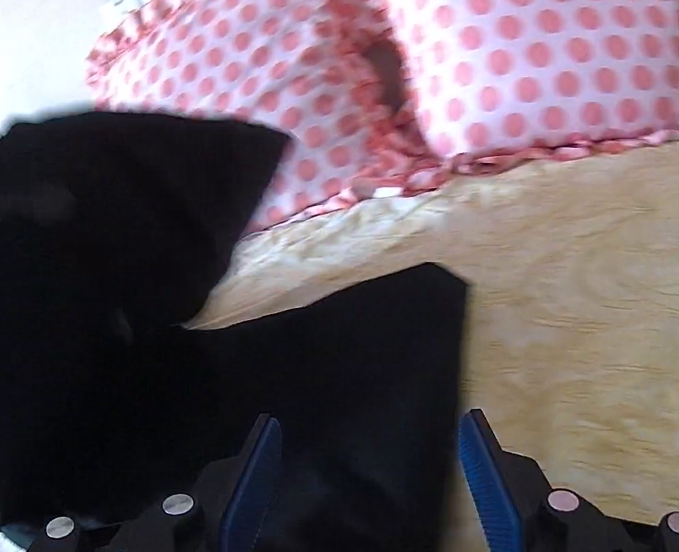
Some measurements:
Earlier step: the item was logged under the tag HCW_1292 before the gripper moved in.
Is it the point at x=331, y=418 or the surface at x=638, y=65 that's closer to the camera?
The point at x=331, y=418
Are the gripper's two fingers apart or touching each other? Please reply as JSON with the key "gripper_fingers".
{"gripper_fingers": "apart"}
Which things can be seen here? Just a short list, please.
Pillows, black fabric, yellowish cover, gripper fingers
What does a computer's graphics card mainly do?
It processes and produces the images that are shown on the screen.
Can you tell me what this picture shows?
A gripper with two blue-faced fingers is over a bed-like surface with a yellowish cover, a large piece of black fabric and frilly polka-dot pillows.
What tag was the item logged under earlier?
The item was logged under the tag HCW_1292.
